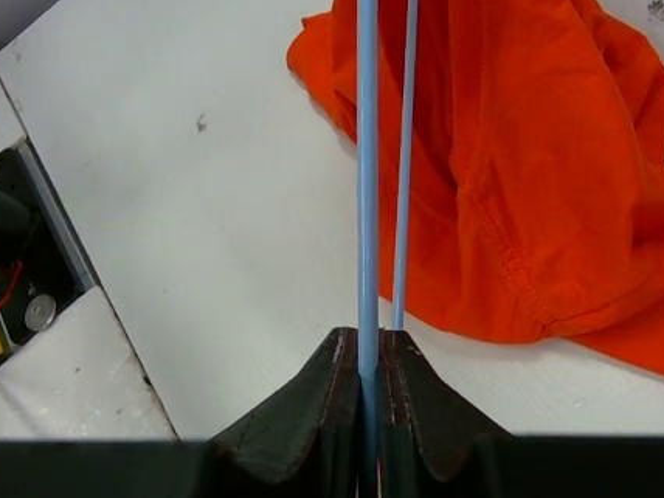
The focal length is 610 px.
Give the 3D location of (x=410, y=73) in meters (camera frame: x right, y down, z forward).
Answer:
(0.044, -0.097, 0.339)

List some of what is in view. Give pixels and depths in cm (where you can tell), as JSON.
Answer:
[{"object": "wire", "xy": [370, 120]}, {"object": "shirt", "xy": [545, 151], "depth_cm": 34.1}]

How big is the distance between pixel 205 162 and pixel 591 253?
0.31 metres

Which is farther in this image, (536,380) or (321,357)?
(536,380)

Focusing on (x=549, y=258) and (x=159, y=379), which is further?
(x=159, y=379)

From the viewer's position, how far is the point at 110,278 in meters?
0.49

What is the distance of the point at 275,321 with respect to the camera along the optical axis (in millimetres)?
422

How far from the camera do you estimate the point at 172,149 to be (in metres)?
0.52

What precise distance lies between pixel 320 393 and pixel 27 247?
506 millimetres

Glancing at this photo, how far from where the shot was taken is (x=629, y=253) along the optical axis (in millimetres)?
303

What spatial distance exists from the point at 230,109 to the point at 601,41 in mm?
289

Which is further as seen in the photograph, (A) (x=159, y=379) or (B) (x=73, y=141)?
(B) (x=73, y=141)

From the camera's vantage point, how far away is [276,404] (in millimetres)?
94

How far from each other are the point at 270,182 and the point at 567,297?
0.795 feet

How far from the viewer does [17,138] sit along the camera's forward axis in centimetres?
59.6

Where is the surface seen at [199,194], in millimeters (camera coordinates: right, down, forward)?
(-104, -43, 491)

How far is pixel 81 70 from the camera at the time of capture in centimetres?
60.8

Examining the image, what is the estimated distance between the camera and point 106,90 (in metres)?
0.58
